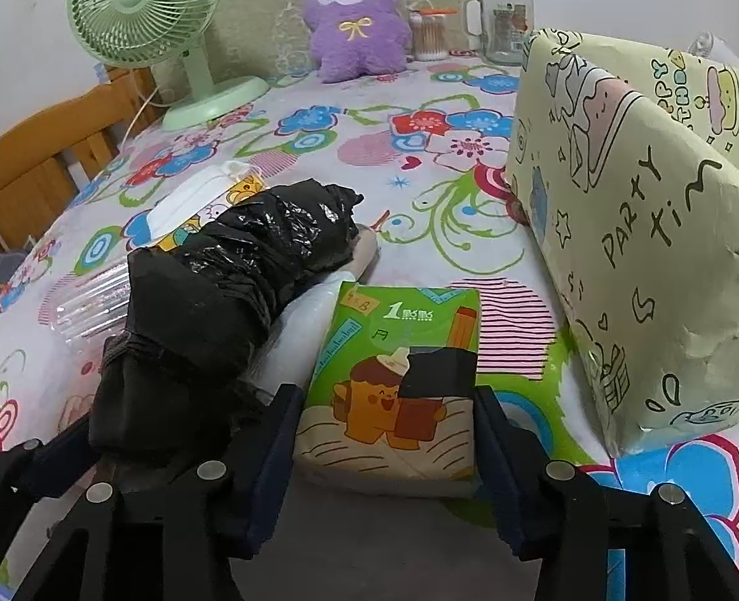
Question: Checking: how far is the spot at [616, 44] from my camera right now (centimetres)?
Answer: Roughly 12.9 cm.

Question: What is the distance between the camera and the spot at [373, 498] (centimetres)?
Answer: Roughly 11.4 cm.

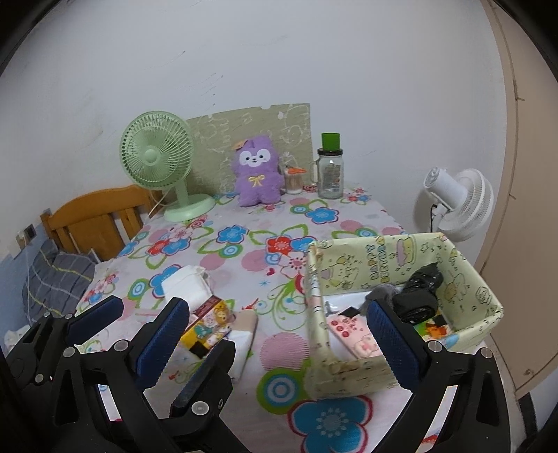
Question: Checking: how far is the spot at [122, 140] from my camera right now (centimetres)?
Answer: Roughly 40.6 cm.

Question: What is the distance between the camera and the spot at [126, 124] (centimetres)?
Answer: Roughly 56.1 cm.

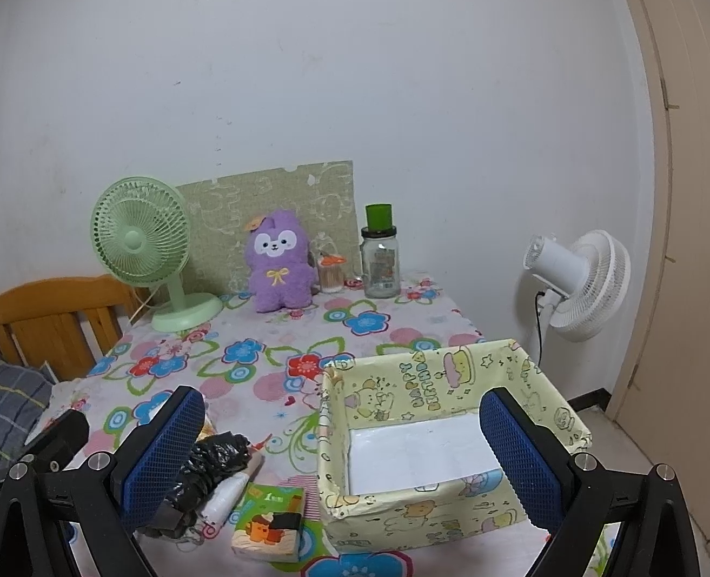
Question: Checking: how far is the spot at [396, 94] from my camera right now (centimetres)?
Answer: Roughly 67.2 cm.

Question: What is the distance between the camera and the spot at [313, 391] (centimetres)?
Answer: Roughly 42.2 cm.

